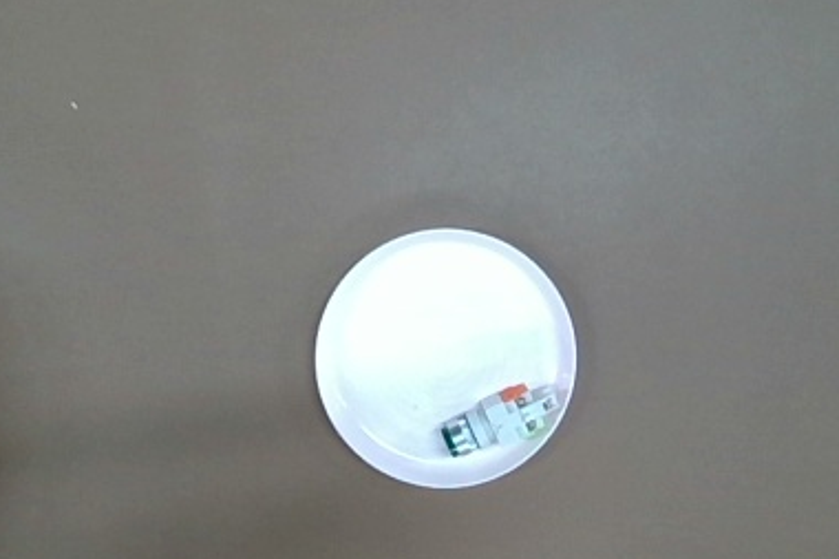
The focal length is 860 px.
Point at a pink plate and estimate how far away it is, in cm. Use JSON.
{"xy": [409, 341], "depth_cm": 61.7}
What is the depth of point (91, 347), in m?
0.626
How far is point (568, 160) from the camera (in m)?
0.607
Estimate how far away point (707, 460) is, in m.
0.628
